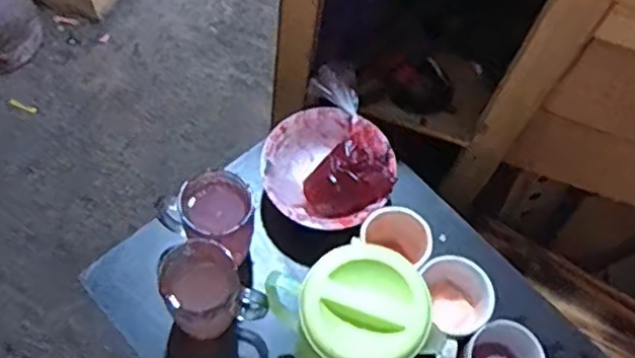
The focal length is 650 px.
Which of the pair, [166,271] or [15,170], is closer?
[166,271]

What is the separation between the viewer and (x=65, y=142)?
1.744 meters

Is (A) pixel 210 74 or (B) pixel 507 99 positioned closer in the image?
(B) pixel 507 99

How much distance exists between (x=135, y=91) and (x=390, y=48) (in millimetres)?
1103

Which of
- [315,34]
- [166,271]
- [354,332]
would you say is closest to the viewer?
[354,332]

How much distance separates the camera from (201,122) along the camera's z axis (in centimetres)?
179.4

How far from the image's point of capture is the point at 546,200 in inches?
40.52

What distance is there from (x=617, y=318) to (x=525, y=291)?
0.628 feet

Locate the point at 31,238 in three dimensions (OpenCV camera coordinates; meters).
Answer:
(-0.713, 0.150, 1.604)

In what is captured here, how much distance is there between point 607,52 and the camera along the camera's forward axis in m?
0.704

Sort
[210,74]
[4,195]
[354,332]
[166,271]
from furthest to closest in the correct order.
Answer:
[210,74]
[4,195]
[166,271]
[354,332]

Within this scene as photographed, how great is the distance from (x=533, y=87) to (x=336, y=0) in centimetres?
26.6

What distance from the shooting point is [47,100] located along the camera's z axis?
178.3cm

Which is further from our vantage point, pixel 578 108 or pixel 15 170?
pixel 15 170

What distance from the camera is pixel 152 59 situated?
183.7cm

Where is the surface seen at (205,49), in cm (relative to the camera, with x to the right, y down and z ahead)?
(-31.7, -36.3, 185.1)

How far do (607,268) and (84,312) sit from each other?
3.653ft

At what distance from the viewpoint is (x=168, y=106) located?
1.795 metres

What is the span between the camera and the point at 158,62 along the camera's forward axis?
183.4cm

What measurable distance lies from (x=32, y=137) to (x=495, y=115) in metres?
1.335

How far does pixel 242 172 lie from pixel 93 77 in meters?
1.178

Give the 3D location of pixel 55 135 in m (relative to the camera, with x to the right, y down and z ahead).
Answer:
(-0.706, -0.116, 1.749)

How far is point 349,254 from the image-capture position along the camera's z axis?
55.2 cm
